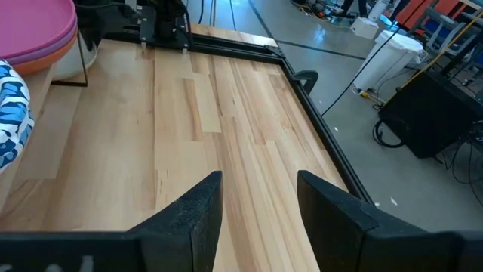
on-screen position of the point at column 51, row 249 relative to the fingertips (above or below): below
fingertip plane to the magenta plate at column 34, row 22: 21.4 cm
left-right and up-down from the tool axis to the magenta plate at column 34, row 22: left 25.0 cm, up 8.2 cm
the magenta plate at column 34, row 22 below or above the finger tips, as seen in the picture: above
